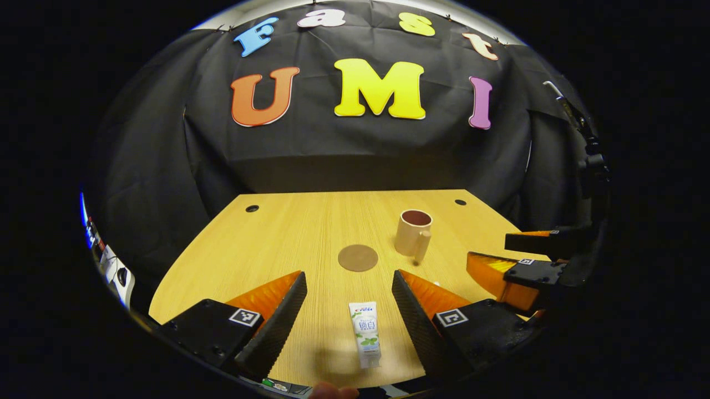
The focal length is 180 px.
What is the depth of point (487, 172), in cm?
68.7
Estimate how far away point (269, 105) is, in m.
0.499
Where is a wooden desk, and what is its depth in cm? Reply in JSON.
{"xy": [288, 233], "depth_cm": 44.0}
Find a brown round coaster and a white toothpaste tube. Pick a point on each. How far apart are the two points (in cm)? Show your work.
Brown round coaster: at (358, 258), depth: about 36.7 cm
White toothpaste tube: at (364, 332), depth: about 20.6 cm
Gap across the image: about 9.0 cm
Depth gap = 36.7 - 20.6 = 16.1 cm
Straight-line distance = sqrt(gap across the image^2 + depth gap^2) = sqrt(9.0^2 + 16.1^2) = 18.4 cm
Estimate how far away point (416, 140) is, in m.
0.610
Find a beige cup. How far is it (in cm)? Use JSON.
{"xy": [412, 233], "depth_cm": 34.8}
